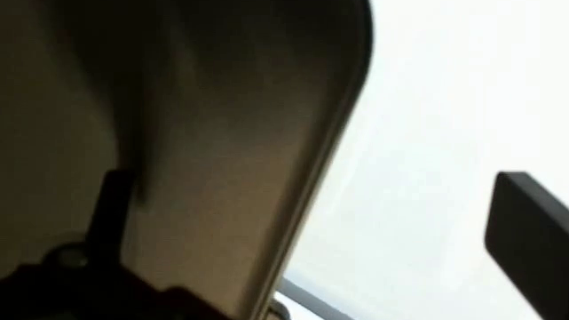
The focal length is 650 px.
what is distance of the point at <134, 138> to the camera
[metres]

~0.154 metres

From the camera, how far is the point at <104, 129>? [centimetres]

~15.5 centimetres

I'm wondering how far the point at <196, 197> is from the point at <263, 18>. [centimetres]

~4.8 centimetres

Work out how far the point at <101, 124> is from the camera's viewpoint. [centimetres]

~15.4 centimetres

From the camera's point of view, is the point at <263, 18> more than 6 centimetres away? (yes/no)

yes

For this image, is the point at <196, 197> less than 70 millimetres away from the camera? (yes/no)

no

